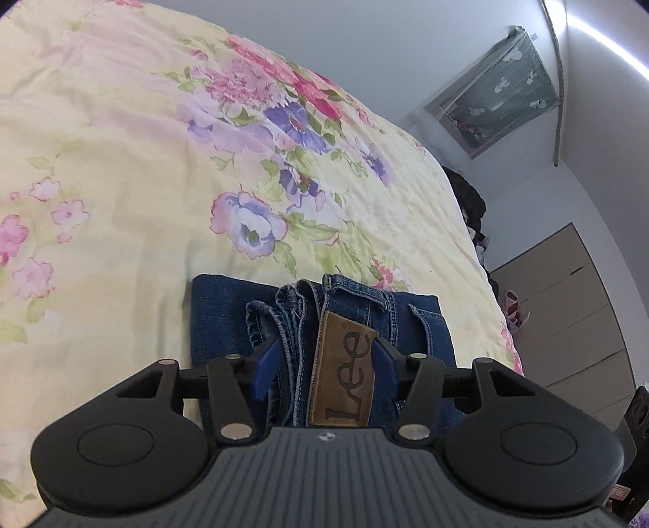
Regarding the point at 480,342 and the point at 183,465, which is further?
the point at 480,342

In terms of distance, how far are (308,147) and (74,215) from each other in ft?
1.06

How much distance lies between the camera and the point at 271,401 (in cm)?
18.0

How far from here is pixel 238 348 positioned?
0.20m

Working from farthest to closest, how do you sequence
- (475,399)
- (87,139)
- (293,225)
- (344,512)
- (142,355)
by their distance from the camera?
(293,225) → (87,139) → (142,355) → (475,399) → (344,512)

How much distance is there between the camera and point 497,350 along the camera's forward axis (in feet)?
1.72

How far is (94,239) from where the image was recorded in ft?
0.56

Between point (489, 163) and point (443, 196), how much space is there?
2.35 m

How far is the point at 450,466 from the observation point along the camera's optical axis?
0.157 ft

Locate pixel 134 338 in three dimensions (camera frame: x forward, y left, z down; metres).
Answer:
(0.165, 0.124, 0.043)

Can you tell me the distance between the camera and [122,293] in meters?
0.17

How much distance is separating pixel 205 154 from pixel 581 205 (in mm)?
3361

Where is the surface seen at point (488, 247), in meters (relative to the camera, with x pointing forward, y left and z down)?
(2.974, -1.780, -0.270)

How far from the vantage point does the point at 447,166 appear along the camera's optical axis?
2.47 m

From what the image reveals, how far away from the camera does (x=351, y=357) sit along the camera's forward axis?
0.20 metres

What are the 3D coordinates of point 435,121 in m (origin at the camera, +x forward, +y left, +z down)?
(2.040, -0.853, -1.172)

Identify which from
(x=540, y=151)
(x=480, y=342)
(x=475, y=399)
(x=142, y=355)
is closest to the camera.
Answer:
(x=475, y=399)

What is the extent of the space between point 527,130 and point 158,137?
298.6 centimetres

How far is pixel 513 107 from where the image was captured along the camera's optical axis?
1903mm

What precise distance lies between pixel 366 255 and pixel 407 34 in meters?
1.80

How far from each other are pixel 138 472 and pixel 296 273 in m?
0.25

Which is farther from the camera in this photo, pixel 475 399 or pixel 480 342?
pixel 480 342
